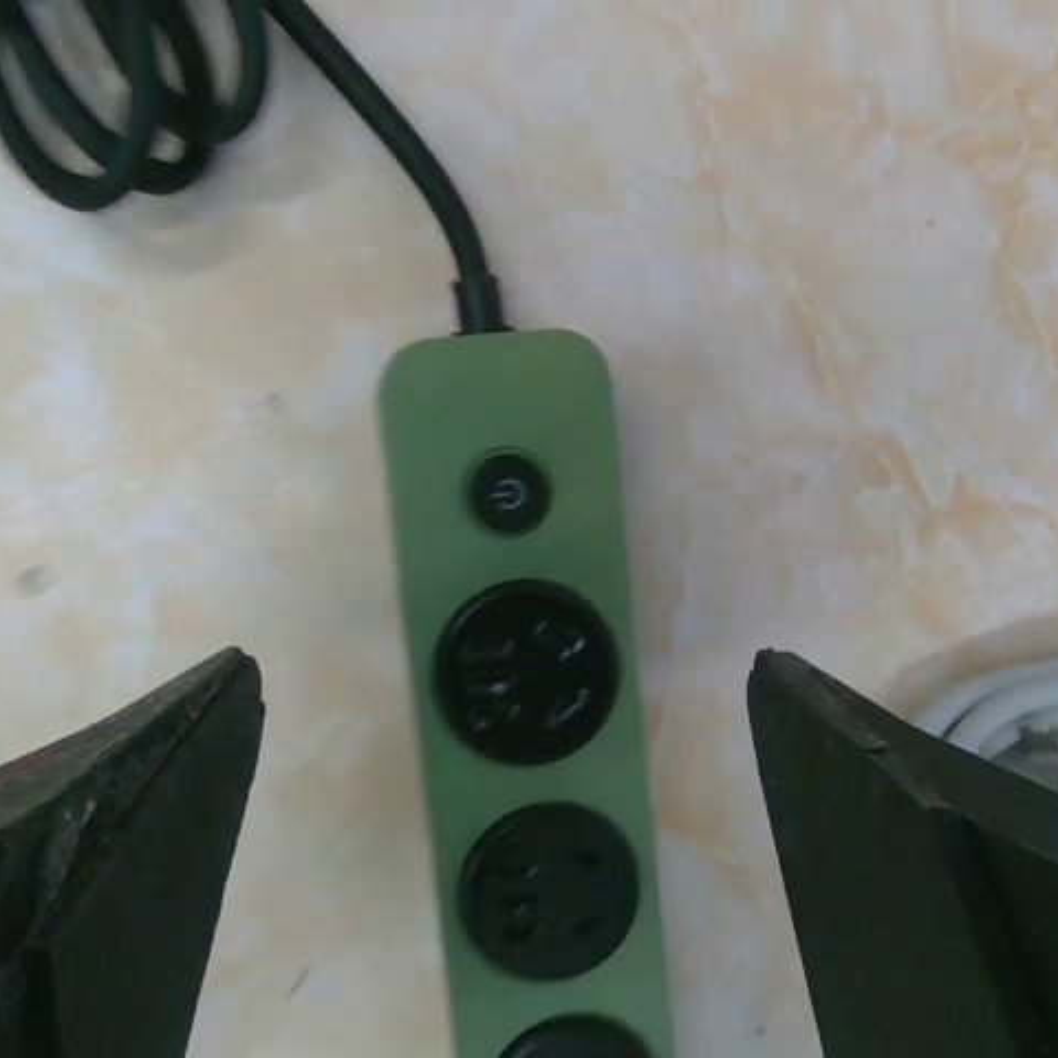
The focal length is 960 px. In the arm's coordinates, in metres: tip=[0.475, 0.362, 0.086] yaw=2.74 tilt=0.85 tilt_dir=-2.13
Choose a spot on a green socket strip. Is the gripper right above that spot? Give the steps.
Green socket strip: at (530, 706)
Spot straight below the gripper: (482, 636)
Error right in the picture ≈ 0.009 m
Error up in the picture ≈ -0.014 m
Picture right, in the arm's axes = (cos(yaw), sin(yaw)) = (cos(2.74), sin(2.74)) = (-0.920, 0.391)
Picture up, in the arm's axes = (-sin(yaw), cos(yaw)) = (-0.391, -0.920)
Move = error right × picture right + error up × picture up = 0.009 × (-0.920, 0.391) + (-0.014) × (-0.391, -0.920) = (-0.003, 0.016) m
Target = tip + move = (0.475, 0.362) + (-0.003, 0.016) = (0.472, 0.378) m
Length of the move = √((-0.003)² + 0.016²) = 0.016 m
Lined up (within 0.02 m)? 0.016 < 0.02, so yes
